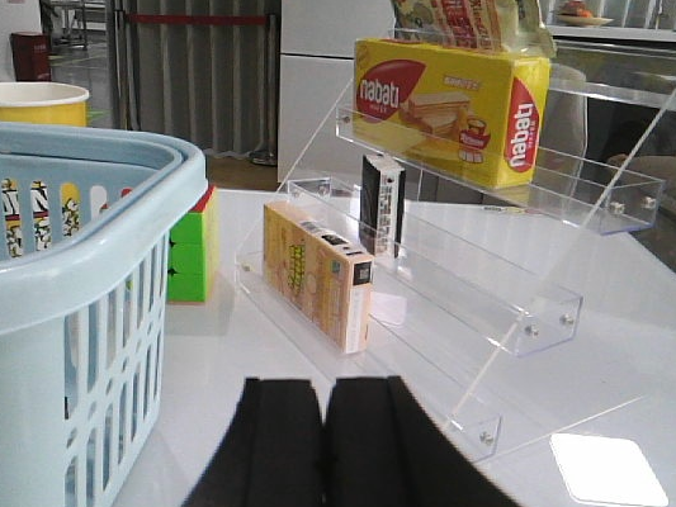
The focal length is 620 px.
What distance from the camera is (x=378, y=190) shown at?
1.621ft

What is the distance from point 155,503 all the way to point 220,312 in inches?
9.11

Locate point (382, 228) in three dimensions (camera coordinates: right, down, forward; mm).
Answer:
(36, -20, 504)

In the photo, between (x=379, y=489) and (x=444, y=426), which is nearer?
(x=379, y=489)

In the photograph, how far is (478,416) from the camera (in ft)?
1.486

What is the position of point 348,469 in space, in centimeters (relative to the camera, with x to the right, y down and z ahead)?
(0.1, 3.1, 8.9)

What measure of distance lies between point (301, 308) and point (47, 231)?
9.03 inches

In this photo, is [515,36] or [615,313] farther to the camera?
[615,313]

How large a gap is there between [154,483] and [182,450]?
0.101 ft

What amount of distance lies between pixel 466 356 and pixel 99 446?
31.7 cm

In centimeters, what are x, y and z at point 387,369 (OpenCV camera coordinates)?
(3.9, 9.2, 49.9)

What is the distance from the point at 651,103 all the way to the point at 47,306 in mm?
397

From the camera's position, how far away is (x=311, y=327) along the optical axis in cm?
54.4

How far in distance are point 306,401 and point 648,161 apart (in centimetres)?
34.9

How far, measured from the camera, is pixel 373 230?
0.505m

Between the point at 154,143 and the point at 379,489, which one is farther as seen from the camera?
the point at 154,143

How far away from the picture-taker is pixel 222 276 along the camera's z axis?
635 mm

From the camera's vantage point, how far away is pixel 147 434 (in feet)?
1.266

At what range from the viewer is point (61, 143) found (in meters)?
0.379

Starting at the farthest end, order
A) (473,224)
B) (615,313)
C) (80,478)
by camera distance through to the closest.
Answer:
(473,224) > (615,313) > (80,478)

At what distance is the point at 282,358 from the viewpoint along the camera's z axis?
1.651 feet

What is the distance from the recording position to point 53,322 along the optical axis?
22.2 cm

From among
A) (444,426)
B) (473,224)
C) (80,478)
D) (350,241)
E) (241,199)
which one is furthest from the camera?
(241,199)
